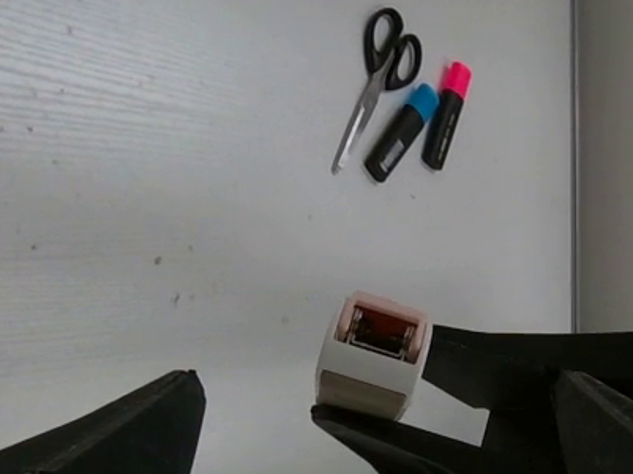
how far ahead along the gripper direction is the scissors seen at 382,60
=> 41.1 centimetres
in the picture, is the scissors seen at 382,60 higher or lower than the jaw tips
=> higher
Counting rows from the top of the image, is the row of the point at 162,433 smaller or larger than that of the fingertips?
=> larger
